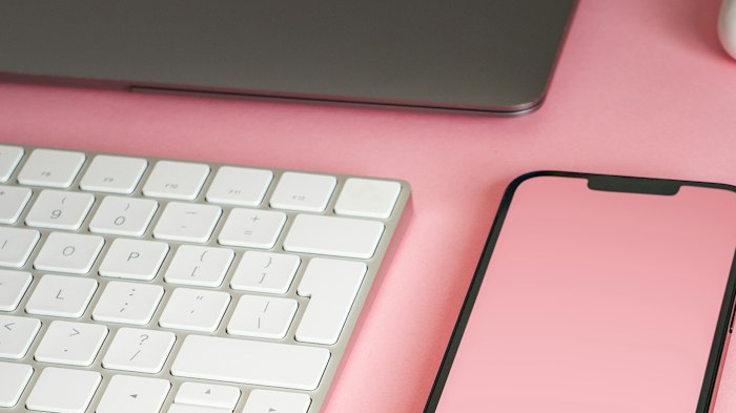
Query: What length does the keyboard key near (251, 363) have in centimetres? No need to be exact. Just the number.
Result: 4
